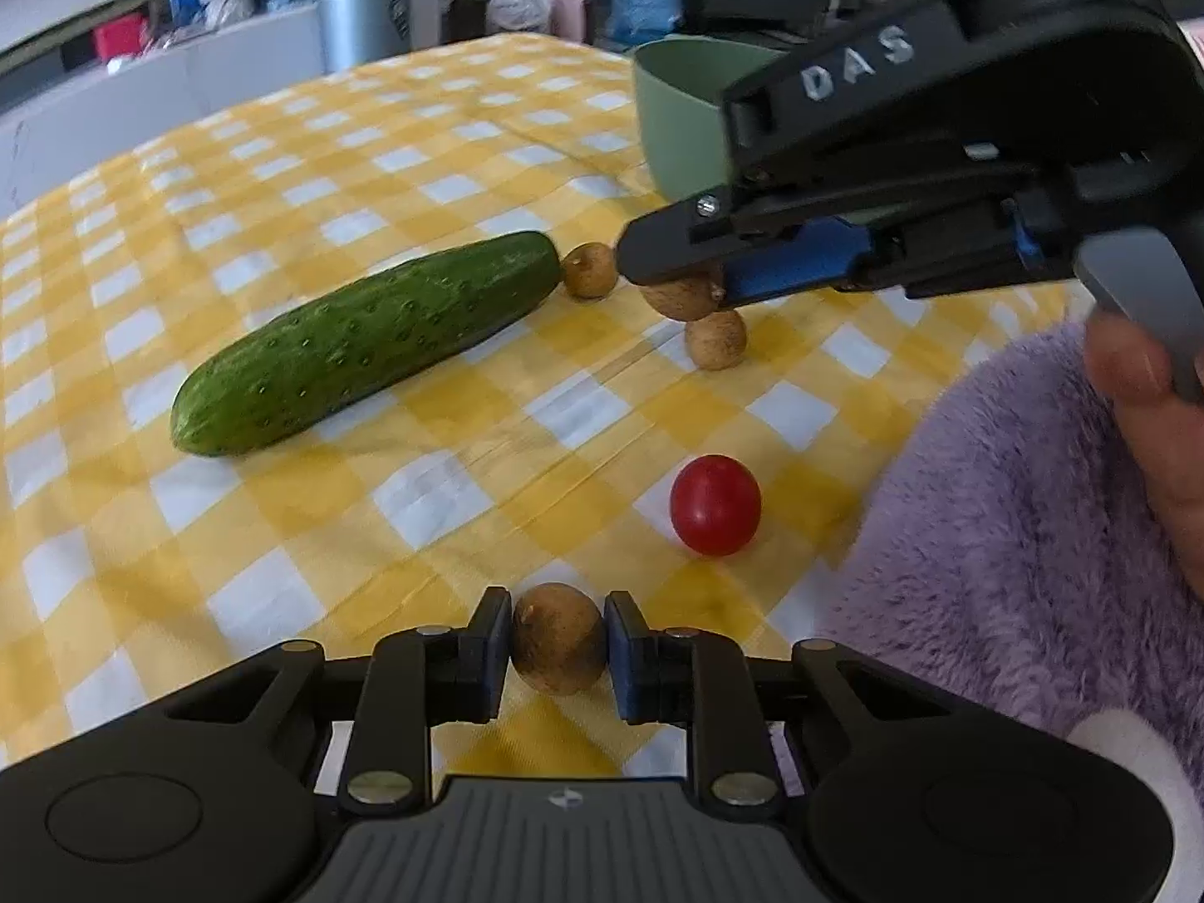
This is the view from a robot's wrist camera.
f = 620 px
**Question:** How wide must the gripper open to fit around the red cherry tomato located at 715,504?
**Answer:** Close to 28 mm.

**Question:** Estimate the distance between the camera and the purple fluffy sleeve located at 1018,529.
**Answer:** 116 mm from the camera.

**Question:** Tell me: the cucumber located at 366,342 or the small brown fruit located at 559,637, which is nearer the camera?
**Answer:** That's the small brown fruit.

**Question:** depth of the red cherry tomato located at 715,504
**Answer:** That's 172 mm.

